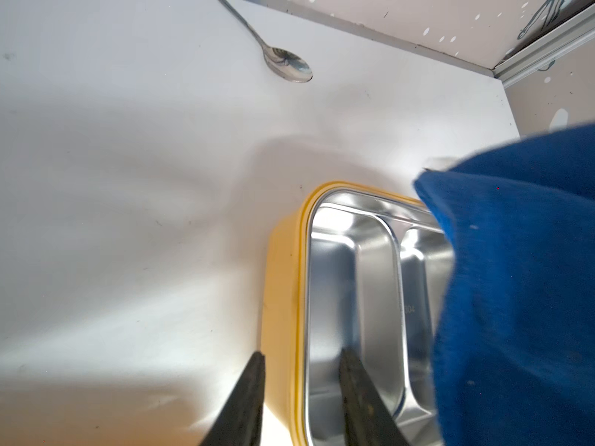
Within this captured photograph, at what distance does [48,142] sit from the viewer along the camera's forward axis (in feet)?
0.461

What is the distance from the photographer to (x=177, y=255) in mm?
161

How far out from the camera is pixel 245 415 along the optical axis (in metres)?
0.066

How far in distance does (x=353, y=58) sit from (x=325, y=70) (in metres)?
0.054

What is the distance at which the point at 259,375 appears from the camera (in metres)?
0.082

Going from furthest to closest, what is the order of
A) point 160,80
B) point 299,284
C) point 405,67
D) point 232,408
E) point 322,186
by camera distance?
point 405,67, point 160,80, point 322,186, point 299,284, point 232,408

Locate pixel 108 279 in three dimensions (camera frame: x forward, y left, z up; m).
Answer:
(0.141, 0.105, -0.029)

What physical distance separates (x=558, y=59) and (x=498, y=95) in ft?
0.478

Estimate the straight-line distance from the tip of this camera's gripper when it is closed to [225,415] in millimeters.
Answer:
36

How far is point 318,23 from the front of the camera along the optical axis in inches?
10.67

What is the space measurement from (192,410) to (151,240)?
97 millimetres

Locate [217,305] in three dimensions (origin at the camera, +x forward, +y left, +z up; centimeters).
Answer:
(16.6, 5.2, -5.0)

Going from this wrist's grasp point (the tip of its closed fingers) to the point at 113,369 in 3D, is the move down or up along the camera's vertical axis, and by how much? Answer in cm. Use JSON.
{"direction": "down", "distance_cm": 2.4}

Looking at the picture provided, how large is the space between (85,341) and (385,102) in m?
0.338

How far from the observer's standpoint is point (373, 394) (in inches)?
2.82

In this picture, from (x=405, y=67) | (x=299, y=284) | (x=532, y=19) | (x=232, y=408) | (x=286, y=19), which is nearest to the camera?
(x=232, y=408)

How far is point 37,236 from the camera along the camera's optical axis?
13.1cm

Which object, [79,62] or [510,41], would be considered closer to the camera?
[79,62]

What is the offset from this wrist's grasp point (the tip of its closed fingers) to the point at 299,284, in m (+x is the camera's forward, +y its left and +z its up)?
(0.031, 0.001, 0.020)

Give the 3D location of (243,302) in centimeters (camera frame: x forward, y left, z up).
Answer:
(17.4, 3.7, -5.1)

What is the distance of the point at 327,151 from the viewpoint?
239mm

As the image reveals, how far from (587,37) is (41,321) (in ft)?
2.718

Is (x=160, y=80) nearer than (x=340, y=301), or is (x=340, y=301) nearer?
(x=160, y=80)

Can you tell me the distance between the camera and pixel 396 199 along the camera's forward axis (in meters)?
0.177

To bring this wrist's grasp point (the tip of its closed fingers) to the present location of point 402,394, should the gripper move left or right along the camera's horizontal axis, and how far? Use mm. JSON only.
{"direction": "right", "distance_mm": 70}

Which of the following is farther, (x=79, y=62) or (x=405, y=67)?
(x=405, y=67)

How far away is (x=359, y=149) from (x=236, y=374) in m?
0.218
